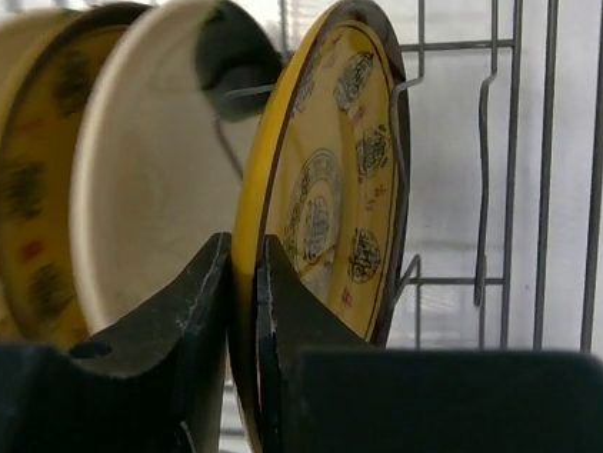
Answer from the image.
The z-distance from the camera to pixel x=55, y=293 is 18.4 cm.
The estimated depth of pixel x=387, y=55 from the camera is 20.8 cm.
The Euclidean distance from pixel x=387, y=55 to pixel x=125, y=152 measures 10.5 cm.
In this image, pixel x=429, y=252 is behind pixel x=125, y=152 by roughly 12.6 cm.
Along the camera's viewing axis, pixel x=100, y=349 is 7.4 cm out.
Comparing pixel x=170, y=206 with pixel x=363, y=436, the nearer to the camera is pixel x=363, y=436.
